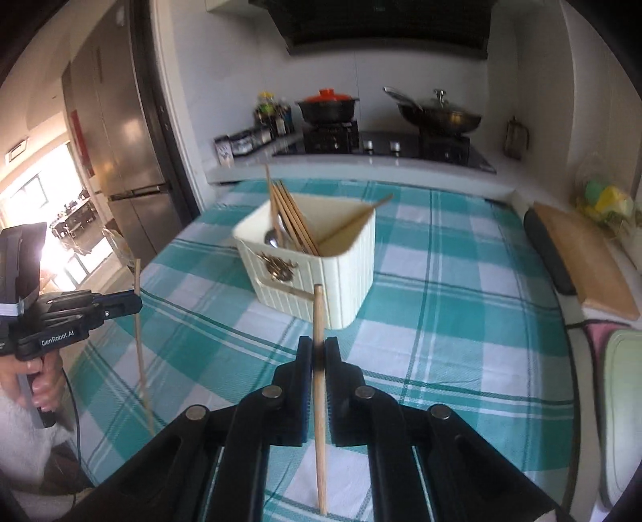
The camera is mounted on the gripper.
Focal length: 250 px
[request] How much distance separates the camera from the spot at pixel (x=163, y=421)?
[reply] 24.0 cm
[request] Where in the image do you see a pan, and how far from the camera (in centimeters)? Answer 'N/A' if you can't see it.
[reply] (x=439, y=115), 57.3 cm
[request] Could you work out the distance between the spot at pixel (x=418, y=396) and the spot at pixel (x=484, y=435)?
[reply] 10.0 cm
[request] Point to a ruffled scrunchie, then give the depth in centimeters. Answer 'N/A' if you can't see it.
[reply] N/A
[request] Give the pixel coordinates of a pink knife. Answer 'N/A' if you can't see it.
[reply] N/A
